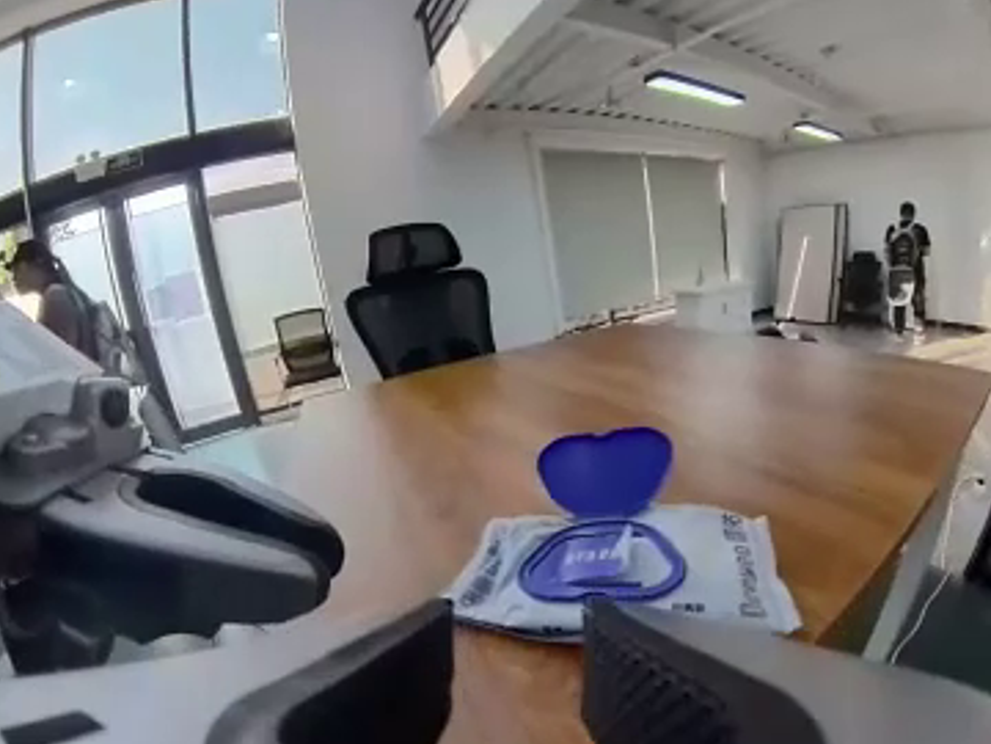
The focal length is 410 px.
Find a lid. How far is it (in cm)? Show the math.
Position in the image: (601, 478)
Edge pixels: (540, 472), (667, 472)
Apparent size = 667 - 540 = 127 px
Real size: about 10.6 cm
Depth = focal length * real size / apparent size = 410 * 10.6 / 127 = 34.2 cm
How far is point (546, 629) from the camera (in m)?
0.24
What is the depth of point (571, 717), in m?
0.19
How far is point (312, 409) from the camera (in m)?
0.90
